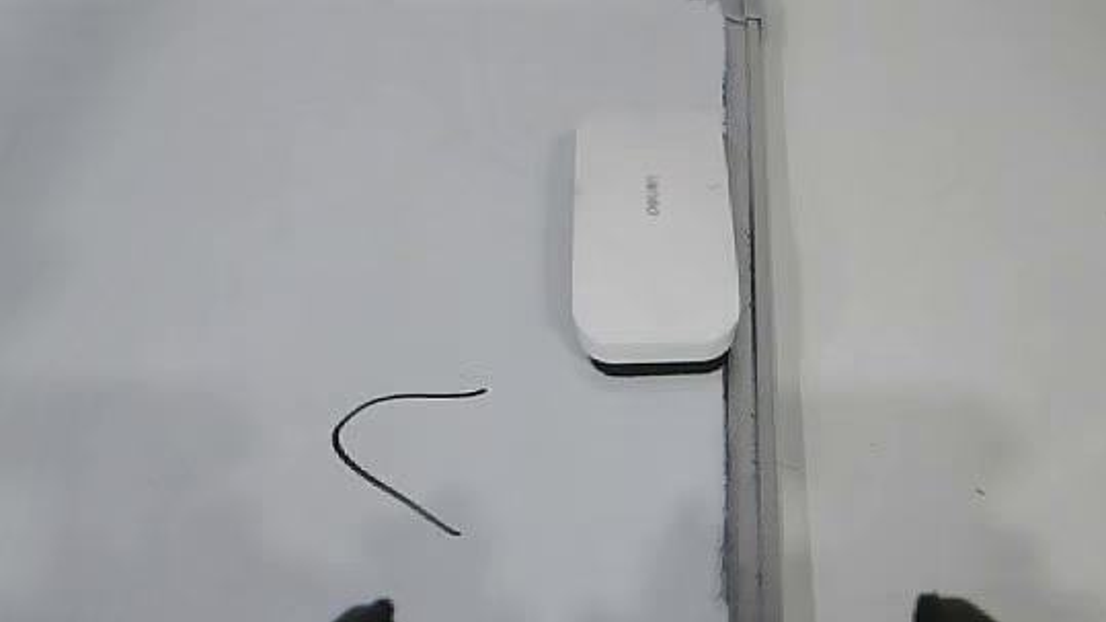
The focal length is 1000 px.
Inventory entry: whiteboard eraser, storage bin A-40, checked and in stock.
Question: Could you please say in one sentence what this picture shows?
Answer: The picture shows an eraser with rounded corners resting on a whiteboard next to its edge strip, with a curved line drawn nearby.

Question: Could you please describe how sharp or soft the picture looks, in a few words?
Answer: Slightly soft, with limited fine detail.

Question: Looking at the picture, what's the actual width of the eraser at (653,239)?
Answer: About 6.3 cm, judging by the image.

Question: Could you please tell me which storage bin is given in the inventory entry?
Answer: The storage bin given is A-40.

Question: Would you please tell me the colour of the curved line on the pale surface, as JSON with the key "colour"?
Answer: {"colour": "black"}

